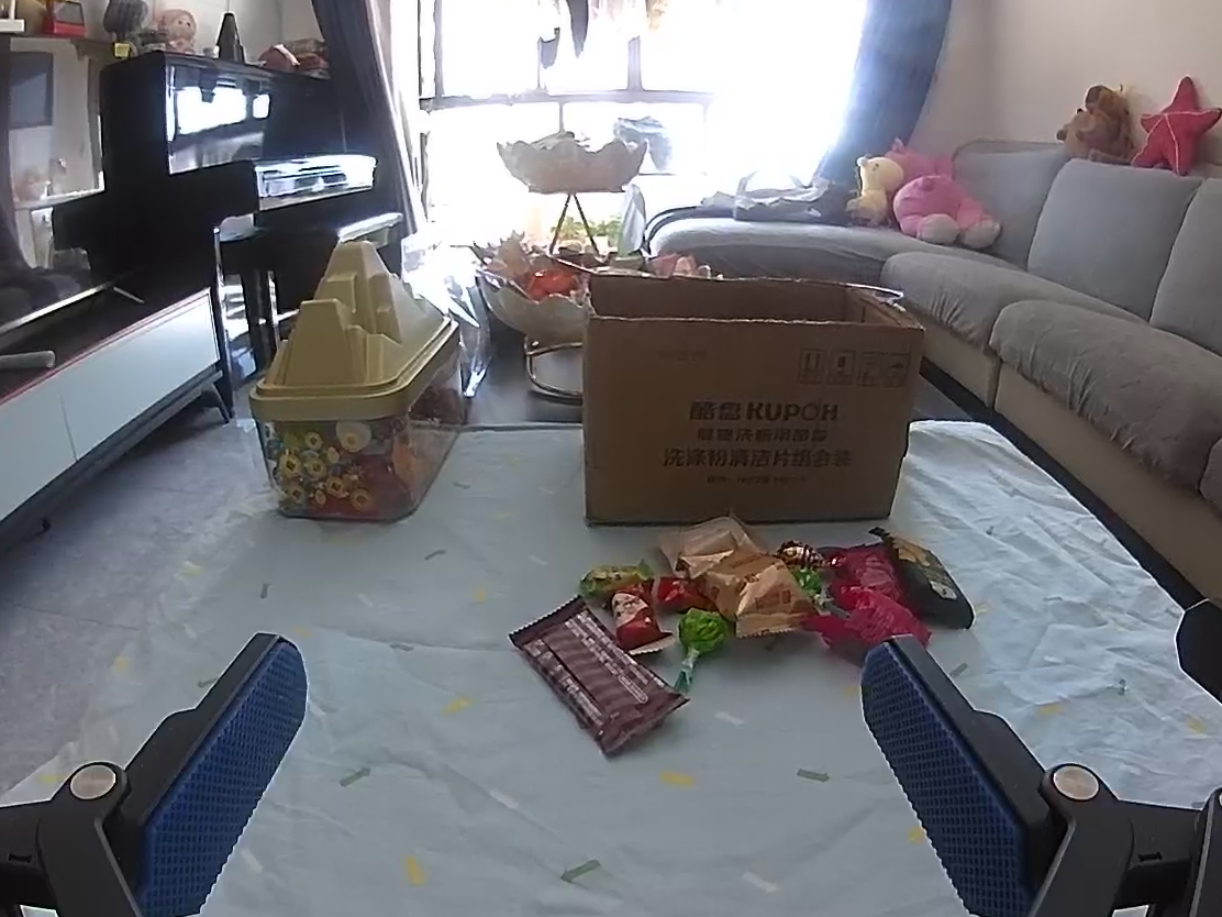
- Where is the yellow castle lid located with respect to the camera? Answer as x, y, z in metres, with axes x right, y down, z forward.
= (-0.152, -0.029, 0.438)
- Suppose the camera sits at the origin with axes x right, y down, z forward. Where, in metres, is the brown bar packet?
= (0.008, 0.112, 0.322)
